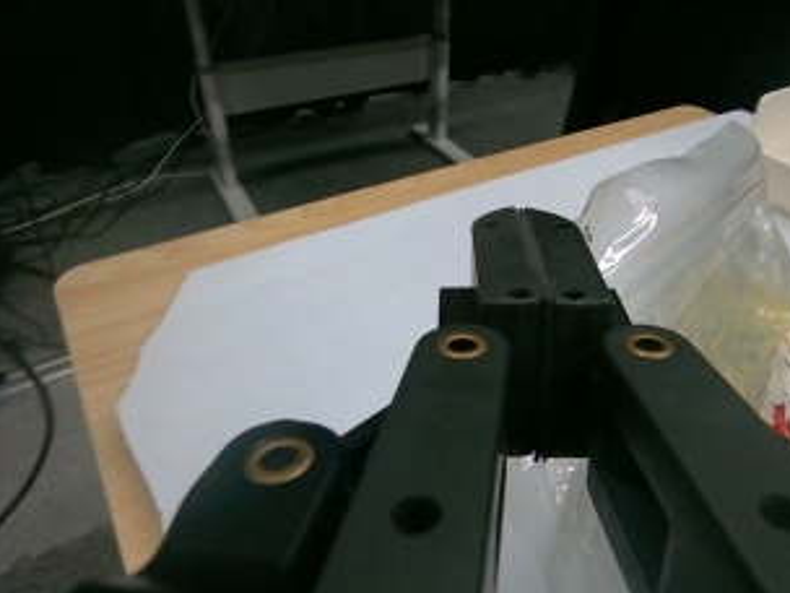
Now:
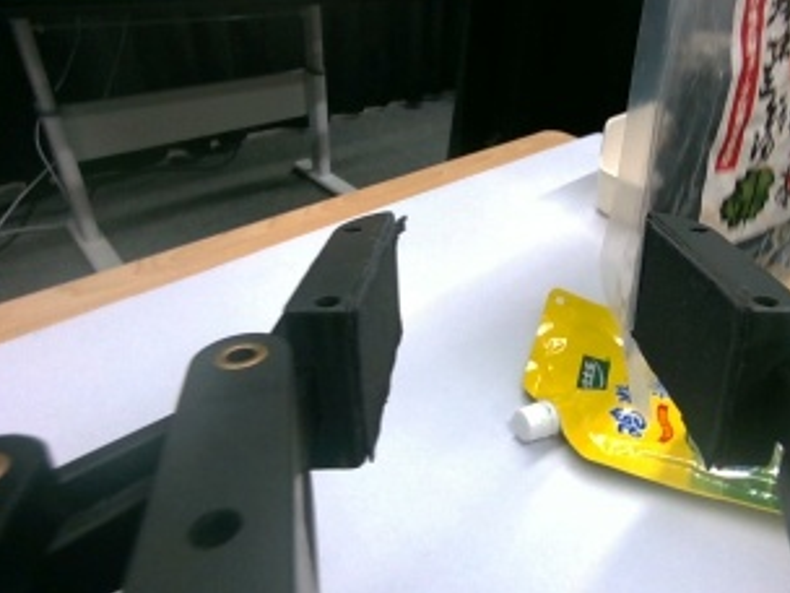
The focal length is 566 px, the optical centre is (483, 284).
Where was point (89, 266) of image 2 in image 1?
[227, 212]
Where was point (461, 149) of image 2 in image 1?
[579, 121]
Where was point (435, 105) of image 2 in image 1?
[551, 75]
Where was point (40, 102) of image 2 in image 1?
[199, 60]
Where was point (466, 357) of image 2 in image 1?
hidden
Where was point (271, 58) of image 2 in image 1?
[397, 23]
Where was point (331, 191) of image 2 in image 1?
[446, 157]
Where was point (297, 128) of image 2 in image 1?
[416, 93]
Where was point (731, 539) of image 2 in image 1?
out of view
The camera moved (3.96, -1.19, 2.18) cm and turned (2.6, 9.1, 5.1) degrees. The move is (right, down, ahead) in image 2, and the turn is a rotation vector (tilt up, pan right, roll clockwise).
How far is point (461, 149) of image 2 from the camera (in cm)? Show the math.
Same point in image 1: (579, 121)
Lens distortion: small
Without the rotation = (579, 121) rotated by (-2.6, -9.1, -5.1) degrees = (474, 147)
Disparity in x = 474 − 461 = 13 px
Pixels from centre = 474 − 483 = -9 px
Depth = (focal length × move right − pixels from centre × move ahead) / disparity = (566 × 3.96 − (-9) × 2.18) / 13 = (2241.36 − (-19.62)) / 13 = 2260.98 / 13 = 173.9 cm
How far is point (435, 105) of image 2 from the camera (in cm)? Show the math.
Same point in image 1: (551, 75)
Lens distortion: small
Without the rotation = (551, 75) rotated by (-2.6, -9.1, -5.1) degrees = (443, 103)
Disparity in x = 443 − 435 = 8 px, too small to triangulate
Depth ≈ 295.7 cm
